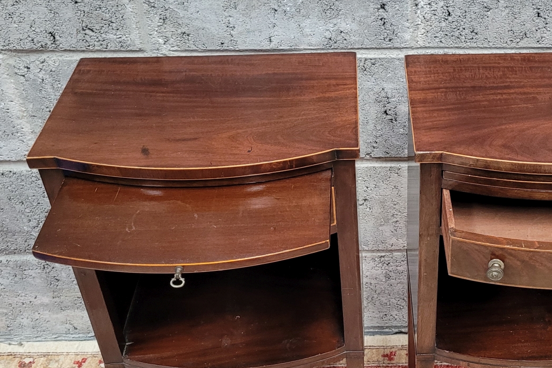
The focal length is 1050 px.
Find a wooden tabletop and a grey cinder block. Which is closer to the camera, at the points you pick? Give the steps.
Wooden tabletop: at (203, 115), depth ~ 144.2 cm
Grey cinder block: at (382, 107), depth ~ 175.4 cm
Depths: 144.2 < 175.4
Closer: wooden tabletop
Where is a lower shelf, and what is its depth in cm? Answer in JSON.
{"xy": [238, 317], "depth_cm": 161.1}
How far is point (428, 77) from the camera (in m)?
1.499
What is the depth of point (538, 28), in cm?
167.7
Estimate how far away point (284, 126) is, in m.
1.411
